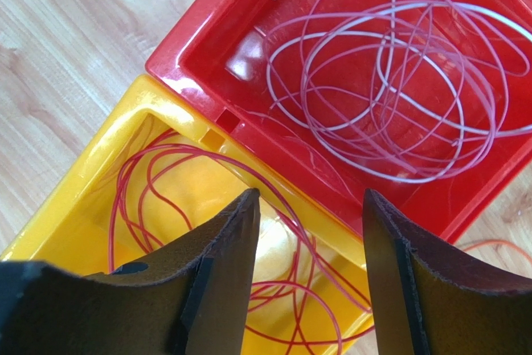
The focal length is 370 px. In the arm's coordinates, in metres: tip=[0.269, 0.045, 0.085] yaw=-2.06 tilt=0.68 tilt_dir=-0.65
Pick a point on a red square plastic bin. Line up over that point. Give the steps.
Red square plastic bin: pixel (200, 17)
Going straight down, the gripper lands at: (310, 200)
Error right in the image: about -0.040 m
Error up in the image: about 0.069 m
Image right, in the arm's axes = (cos(yaw), sin(yaw)) = (cos(-2.06), sin(-2.06)) = (-0.470, -0.883)
Image up, in the arm's axes = (-sin(yaw), cos(yaw)) = (0.883, -0.470)
Move = error right * image right + error up * image up = -0.040 * (-0.470, -0.883) + 0.069 * (0.883, -0.470) = (0.080, 0.003) m
Target = tip + move = (0.269, 0.045) + (0.080, 0.003) = (0.349, 0.048) m
Length of the move = sqrt(0.080^2 + 0.003^2) = 0.080 m
Lined up before the move (within 0.02 m)? 0.080 >= 0.02, so no
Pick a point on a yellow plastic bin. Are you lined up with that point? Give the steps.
Yellow plastic bin: pixel (93, 163)
Going straight down, the gripper lands at: (310, 200)
Error right in the image: about -0.083 m
Error up in the image: about 0.017 m
Image right, in the arm's axes = (cos(yaw), sin(yaw)) = (cos(-2.06), sin(-2.06)) = (-0.470, -0.883)
Image up, in the arm's axes = (-sin(yaw), cos(yaw)) = (0.883, -0.470)
Move = error right * image right + error up * image up = -0.083 * (-0.470, -0.883) + 0.017 * (0.883, -0.470) = (0.054, 0.065) m
Target = tip + move = (0.269, 0.045) + (0.054, 0.065) = (0.323, 0.110) m
Length of the move = sqrt(0.054^2 + 0.065^2) = 0.085 m
Lined up (within 0.02 m)? 0.085 >= 0.02, so no
